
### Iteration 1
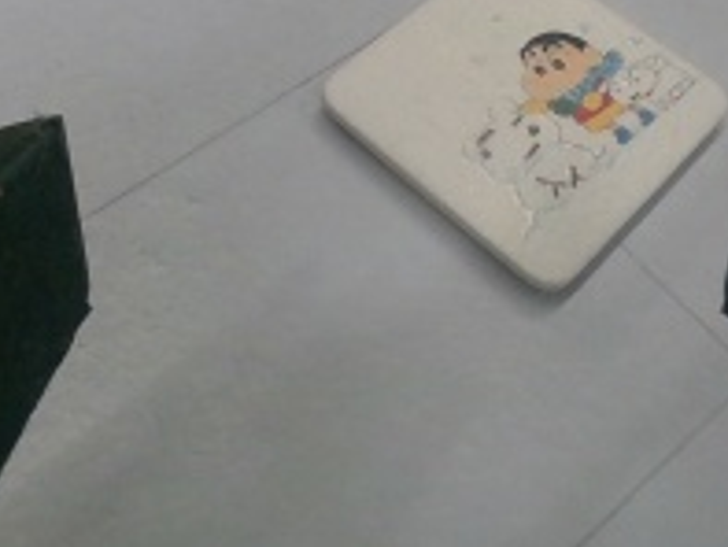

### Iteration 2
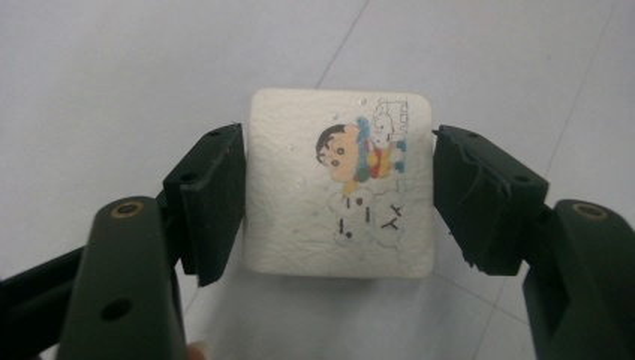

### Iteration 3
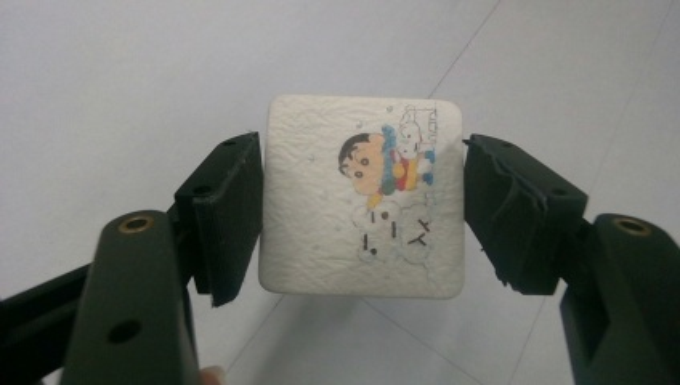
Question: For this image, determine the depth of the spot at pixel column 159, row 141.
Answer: around 17.0 cm

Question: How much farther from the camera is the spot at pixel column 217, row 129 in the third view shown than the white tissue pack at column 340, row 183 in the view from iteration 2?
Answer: 8.3 cm

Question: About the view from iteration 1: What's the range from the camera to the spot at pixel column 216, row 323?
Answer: around 13.3 cm

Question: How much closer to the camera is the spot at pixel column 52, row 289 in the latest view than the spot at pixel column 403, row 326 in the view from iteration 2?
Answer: 4.5 cm

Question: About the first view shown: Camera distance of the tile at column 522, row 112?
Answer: around 14.6 cm

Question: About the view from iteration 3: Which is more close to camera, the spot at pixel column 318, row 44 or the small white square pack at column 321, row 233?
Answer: the small white square pack at column 321, row 233

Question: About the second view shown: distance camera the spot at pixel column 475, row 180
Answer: around 8.1 cm

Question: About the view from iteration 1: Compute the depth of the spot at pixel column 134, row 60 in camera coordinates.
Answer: around 15.5 cm

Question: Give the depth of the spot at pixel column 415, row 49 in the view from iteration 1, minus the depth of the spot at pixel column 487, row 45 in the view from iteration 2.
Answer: 2.1 cm

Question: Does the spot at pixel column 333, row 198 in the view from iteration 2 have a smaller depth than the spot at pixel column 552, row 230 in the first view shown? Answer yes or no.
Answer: yes

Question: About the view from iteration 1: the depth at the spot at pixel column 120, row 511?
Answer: around 12.1 cm

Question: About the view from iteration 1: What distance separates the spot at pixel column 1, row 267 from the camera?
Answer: around 7.8 cm

